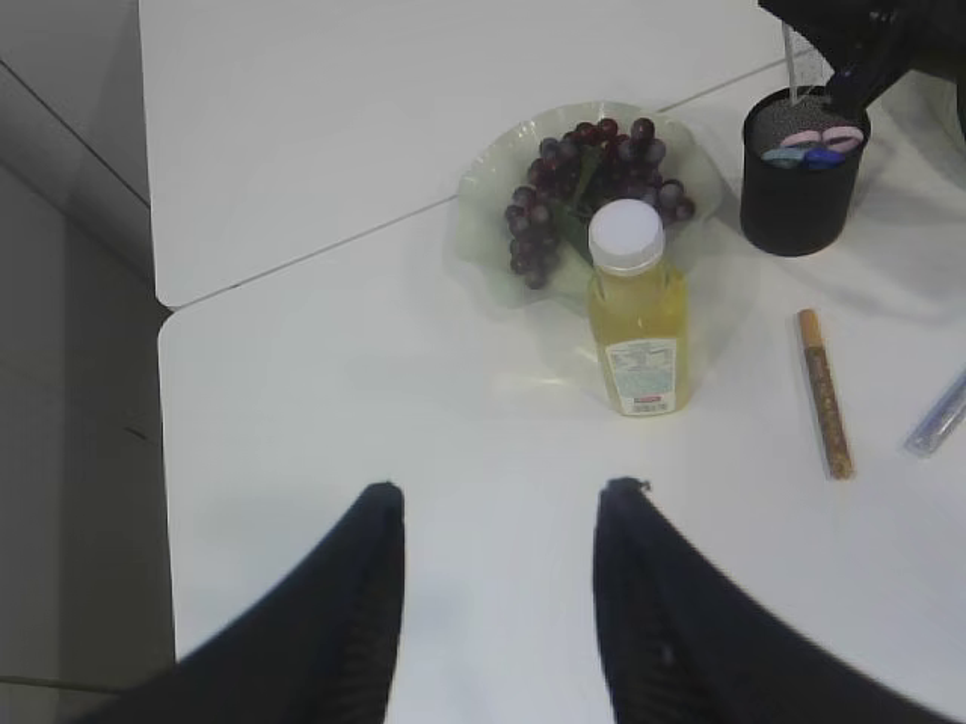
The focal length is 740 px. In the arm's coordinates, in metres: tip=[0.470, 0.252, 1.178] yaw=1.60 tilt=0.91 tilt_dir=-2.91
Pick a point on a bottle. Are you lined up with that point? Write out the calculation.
Bottle: at (637, 308)
Where the gripper would land if lowered straight down: (652, 704)
Offset right in the image ≈ 0.020 m (as if seen from straight overhead; perspective puts the point's pixel left of the landing spot)
Offset up in the image ≈ 0.201 m
Image right, in the arm's axes = (cos(yaw), sin(yaw)) = (cos(1.60), sin(1.60)) = (-0.029, 1.000)
Image up, in the arm's axes = (-sin(yaw), cos(yaw)) = (-1.000, -0.029)
Move = offset right · image right + offset up · image up = 0.020 · (-0.029, 1.000) + 0.201 · (-1.000, -0.029) = (-0.202, 0.014) m
Target = tip + move = (0.470, 0.252) + (-0.202, 0.014) = (0.268, 0.266) m
Distance to move = √((-0.202)² + 0.014²) = 0.202 m
Lined up (within 0.02 m)? 0.202 ≥ 0.02, so no
